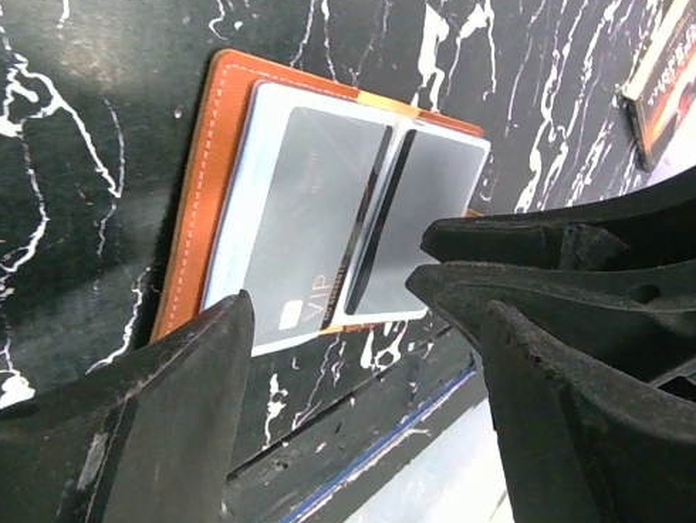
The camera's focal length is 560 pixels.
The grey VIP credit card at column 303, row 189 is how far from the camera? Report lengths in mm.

182

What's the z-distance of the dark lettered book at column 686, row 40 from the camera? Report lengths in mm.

466

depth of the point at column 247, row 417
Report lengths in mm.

239

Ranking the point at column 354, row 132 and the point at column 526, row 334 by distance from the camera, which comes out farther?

point at column 354, row 132

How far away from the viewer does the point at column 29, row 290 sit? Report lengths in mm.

141

